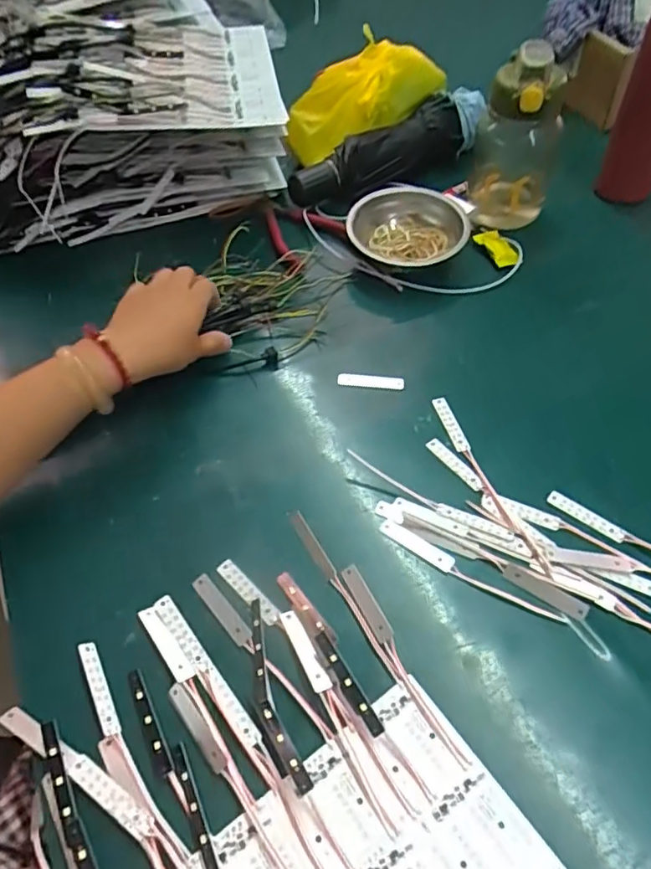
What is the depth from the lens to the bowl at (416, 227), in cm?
63.6
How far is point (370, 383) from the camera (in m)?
0.53
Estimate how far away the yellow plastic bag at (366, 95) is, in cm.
69.8
